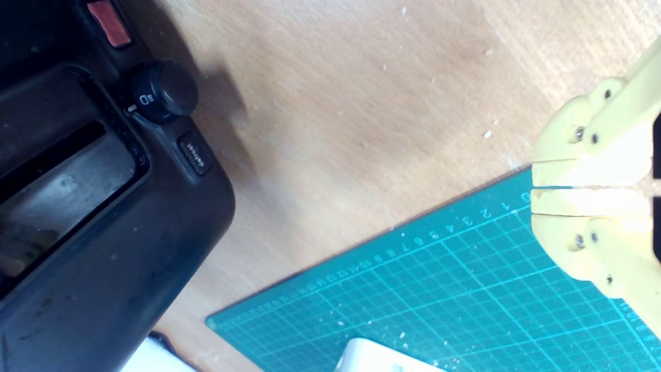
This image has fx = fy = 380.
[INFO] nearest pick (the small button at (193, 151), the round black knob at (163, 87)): The round black knob.
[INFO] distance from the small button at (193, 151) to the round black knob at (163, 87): 5cm.
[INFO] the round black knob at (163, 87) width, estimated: 4cm.
